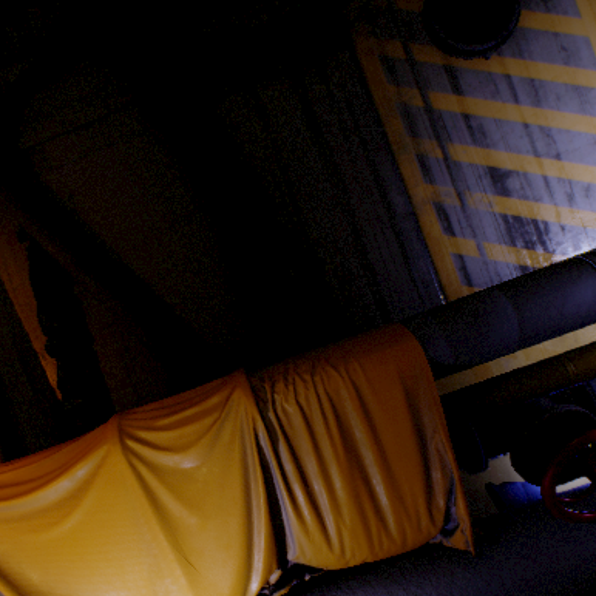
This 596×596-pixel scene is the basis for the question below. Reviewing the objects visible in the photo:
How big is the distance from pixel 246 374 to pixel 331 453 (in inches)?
31.7

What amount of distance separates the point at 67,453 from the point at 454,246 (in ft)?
12.5

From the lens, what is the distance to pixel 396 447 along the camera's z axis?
3458 mm

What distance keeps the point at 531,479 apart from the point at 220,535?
2.33 meters

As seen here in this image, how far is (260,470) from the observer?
3.26 metres

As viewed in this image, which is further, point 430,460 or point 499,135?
point 499,135

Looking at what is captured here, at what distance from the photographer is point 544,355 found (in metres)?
4.88

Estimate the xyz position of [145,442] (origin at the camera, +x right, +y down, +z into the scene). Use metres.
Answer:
(-1.08, 1.02, 3.28)

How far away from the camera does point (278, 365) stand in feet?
11.7

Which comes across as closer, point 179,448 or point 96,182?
point 179,448

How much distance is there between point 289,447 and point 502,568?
5.49ft

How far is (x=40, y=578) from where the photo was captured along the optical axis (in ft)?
9.71

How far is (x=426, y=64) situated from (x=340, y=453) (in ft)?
12.0

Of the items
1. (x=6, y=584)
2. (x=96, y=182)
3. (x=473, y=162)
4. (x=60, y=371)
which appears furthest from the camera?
(x=473, y=162)

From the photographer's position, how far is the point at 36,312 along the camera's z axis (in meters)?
4.49

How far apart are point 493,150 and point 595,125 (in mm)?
891

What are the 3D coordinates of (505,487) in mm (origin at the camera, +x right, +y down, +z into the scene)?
(1805, 1700, 4541)

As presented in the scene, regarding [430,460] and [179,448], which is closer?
[179,448]

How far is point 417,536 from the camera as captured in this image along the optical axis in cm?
350

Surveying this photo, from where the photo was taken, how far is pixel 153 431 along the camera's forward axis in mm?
3306

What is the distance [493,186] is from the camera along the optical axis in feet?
16.4

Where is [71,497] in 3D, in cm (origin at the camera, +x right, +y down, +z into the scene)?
(-158, 140, 312)

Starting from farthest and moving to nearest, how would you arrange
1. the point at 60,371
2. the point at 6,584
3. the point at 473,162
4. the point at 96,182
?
the point at 473,162, the point at 96,182, the point at 60,371, the point at 6,584
